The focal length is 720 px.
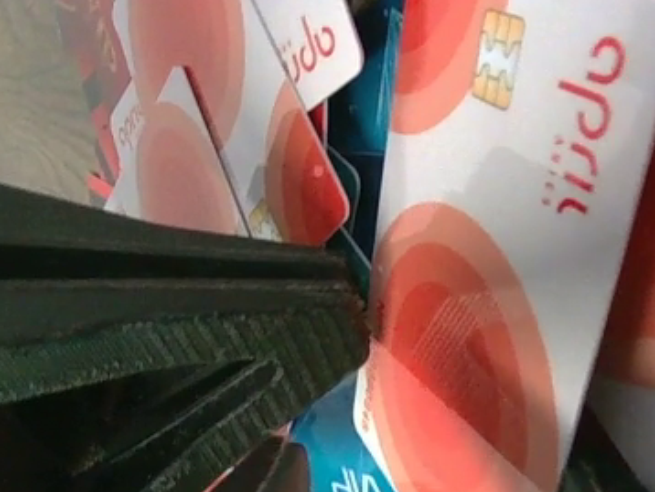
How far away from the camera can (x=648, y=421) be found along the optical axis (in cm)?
7.9

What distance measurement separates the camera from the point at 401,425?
0.400 ft

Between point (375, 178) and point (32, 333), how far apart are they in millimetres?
57

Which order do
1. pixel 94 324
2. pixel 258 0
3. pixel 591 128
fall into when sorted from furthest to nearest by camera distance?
1. pixel 258 0
2. pixel 94 324
3. pixel 591 128

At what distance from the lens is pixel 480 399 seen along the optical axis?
100 millimetres

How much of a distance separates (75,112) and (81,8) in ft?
0.27

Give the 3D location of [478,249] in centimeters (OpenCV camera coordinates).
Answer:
(2.0, 0.0, 9.5)

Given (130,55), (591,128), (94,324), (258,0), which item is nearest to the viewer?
(591,128)

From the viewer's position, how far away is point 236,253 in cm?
12.3

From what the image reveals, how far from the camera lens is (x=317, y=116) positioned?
0.407 ft

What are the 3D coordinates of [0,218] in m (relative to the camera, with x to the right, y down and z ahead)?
(-0.054, -0.005, 0.126)

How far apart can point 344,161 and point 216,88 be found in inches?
1.45

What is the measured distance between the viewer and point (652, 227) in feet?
0.24

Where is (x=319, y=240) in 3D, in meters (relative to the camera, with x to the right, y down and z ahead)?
(-0.001, -0.001, 0.129)

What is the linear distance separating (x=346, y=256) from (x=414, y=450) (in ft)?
0.12

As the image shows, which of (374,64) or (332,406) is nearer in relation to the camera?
(374,64)

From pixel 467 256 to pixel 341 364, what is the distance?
1.33 inches

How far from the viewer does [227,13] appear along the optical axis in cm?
13.8

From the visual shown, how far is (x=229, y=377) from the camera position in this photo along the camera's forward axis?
12.8cm

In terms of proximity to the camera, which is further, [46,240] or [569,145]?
[46,240]

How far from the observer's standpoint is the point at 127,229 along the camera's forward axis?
127 mm

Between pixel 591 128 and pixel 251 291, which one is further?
pixel 251 291

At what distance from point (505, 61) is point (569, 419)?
0.04 metres
